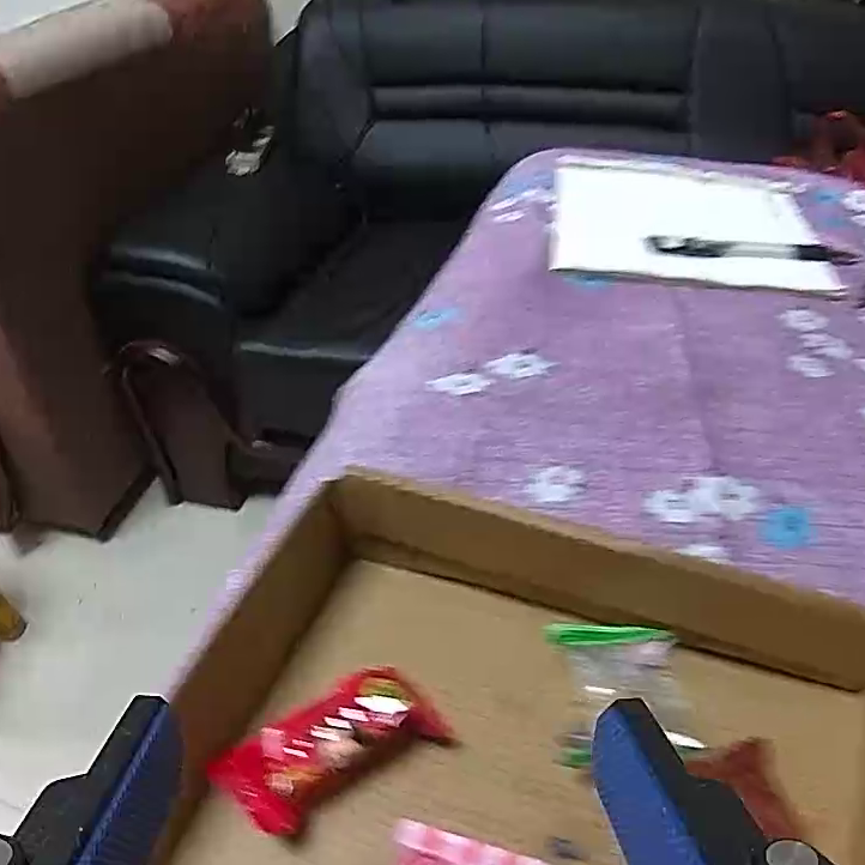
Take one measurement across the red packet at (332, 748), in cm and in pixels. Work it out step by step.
True span ≈ 6.1 cm
Edges: (241, 808), (420, 693)
Apparent span = sqrt((420 - 241)^2 + (808 - 693)^2) = 213 px
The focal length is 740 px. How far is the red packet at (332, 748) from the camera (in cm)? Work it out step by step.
Distance from the camera = focal length * true span / apparent span = 740 * 6.1 / 213 = 21.2 cm
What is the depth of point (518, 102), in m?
1.203
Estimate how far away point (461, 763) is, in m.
0.208
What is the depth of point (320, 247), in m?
1.277
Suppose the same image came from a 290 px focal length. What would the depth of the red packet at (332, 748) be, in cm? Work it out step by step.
Distance from the camera = focal length * true span / apparent span = 290 * 6.1 / 213 = 8.3 cm
